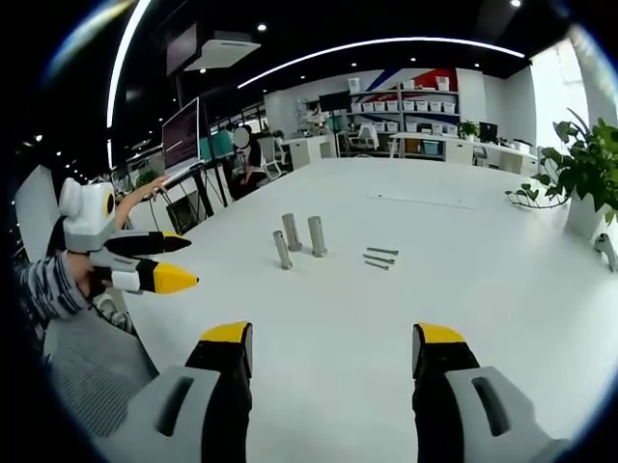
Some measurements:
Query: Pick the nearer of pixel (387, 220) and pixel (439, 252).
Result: pixel (439, 252)
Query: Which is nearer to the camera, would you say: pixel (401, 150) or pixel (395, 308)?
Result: pixel (395, 308)
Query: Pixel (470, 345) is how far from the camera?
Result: roughly 15.0cm
